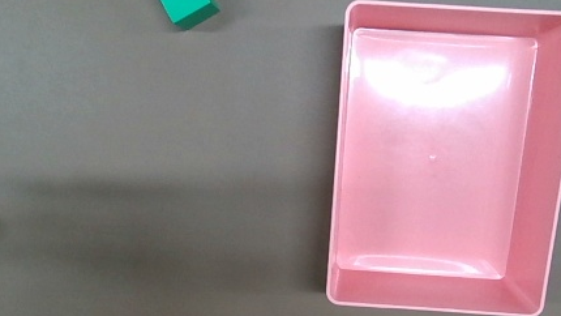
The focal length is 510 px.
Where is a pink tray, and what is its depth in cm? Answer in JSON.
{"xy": [459, 94], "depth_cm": 60.7}
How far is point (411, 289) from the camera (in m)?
0.613
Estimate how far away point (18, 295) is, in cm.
69.5
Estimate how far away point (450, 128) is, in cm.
61.7
